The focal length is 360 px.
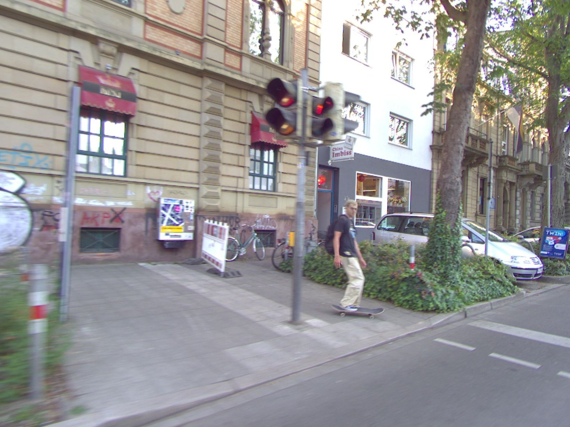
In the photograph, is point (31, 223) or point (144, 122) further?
point (144, 122)

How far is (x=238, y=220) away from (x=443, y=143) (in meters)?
5.92

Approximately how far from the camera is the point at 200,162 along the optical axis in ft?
32.6

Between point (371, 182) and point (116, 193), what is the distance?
509 inches

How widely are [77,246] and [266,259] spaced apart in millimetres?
4834

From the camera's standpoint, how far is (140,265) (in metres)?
8.13

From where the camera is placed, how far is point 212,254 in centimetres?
848

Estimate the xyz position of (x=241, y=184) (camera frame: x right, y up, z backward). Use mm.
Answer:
(-1321, 854, -10938)

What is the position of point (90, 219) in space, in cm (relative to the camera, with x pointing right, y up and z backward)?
(-444, -12, -814)

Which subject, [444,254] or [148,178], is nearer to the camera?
[444,254]

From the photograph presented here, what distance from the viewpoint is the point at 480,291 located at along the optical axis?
276 inches

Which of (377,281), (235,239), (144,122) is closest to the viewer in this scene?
(377,281)

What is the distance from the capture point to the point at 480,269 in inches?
314

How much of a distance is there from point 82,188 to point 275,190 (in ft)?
18.3

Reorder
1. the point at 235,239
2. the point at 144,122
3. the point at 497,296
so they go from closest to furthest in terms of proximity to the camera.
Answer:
the point at 497,296, the point at 144,122, the point at 235,239

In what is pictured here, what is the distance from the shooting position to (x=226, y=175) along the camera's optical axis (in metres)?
10.6

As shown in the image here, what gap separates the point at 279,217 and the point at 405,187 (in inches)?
330

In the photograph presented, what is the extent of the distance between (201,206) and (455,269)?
21.1 feet

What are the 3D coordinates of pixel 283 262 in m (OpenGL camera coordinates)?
(-0.05, -1.13, -8.73)

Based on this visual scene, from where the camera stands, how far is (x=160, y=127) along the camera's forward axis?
9.35 meters

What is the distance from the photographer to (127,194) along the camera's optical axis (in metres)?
8.72

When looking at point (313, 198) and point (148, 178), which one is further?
point (313, 198)

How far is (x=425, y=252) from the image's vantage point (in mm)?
7190
